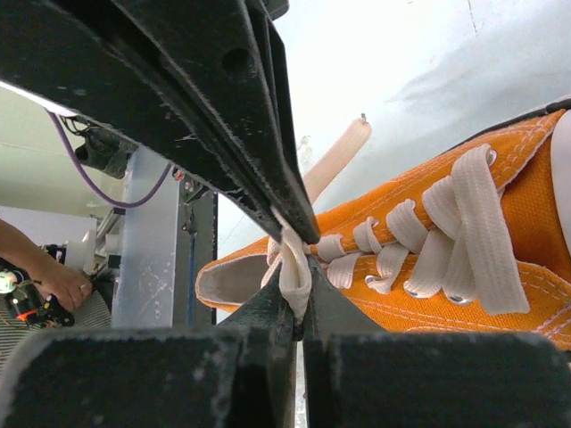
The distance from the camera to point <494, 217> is eleven centimetres.
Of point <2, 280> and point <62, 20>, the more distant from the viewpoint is point <2, 280>.
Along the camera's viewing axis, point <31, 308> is eighty centimetres out.
